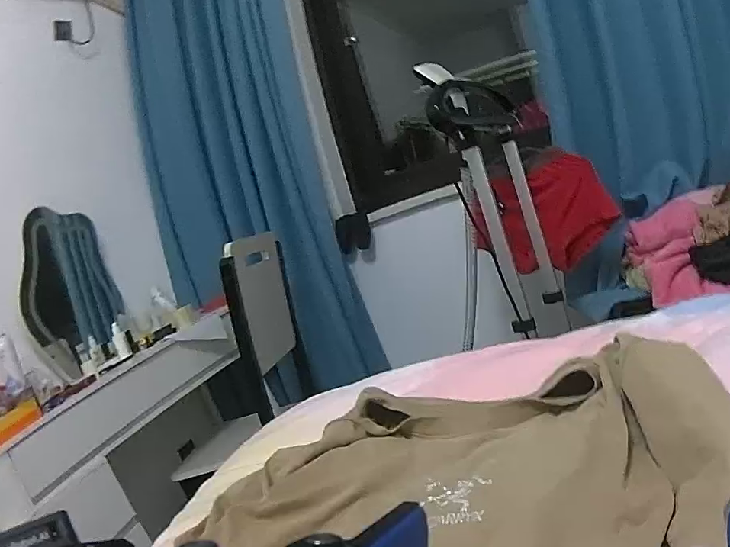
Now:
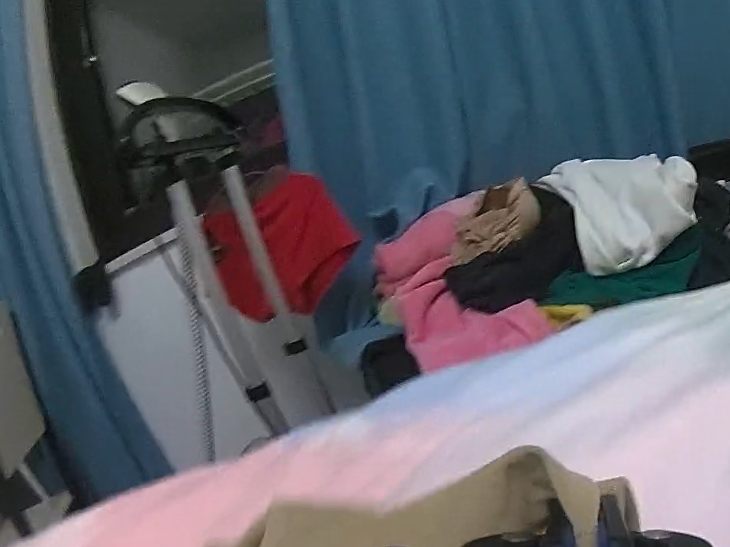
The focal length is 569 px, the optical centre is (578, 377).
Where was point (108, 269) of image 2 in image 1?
[370, 218]
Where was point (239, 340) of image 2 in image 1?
[515, 282]
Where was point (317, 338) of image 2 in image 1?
[567, 294]
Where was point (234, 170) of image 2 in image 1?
[513, 145]
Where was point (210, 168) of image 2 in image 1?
[492, 141]
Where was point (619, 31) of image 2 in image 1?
out of view
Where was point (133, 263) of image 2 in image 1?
[395, 215]
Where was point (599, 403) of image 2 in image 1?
out of view
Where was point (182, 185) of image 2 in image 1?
[477, 150]
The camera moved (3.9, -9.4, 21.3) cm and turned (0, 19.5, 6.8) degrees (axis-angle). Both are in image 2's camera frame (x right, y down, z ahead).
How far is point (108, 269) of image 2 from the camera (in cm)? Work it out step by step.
Match in image 1: (370, 218)
Lens distortion: too large to triangulate
Estimated depth ≈ 115.3 cm
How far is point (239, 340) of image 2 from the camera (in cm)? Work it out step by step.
Match in image 1: (515, 282)
Lens distortion: too large to triangulate
Estimated depth ≈ 83.5 cm
